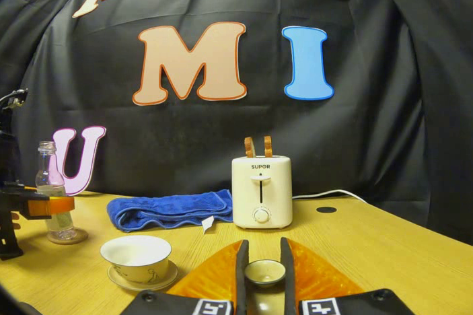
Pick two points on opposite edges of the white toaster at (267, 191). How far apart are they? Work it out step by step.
Physical span ≈ 14.2 cm
Edge pixels: (231, 193), (291, 191)
Span in the image = √((291 - 231)² + (193 - 191)²) = 60 px
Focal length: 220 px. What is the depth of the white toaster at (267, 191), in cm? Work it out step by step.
Distance = focal length · physical span / span in the image = 220 · 14.2 / 60 = 52.1 cm
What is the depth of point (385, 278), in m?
0.225
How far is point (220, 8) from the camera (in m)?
0.700
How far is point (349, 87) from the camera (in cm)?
76.9
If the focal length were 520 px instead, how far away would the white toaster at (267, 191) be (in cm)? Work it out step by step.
Distance = focal length · physical span / span in the image = 520 · 14.2 / 60 = 123.1 cm
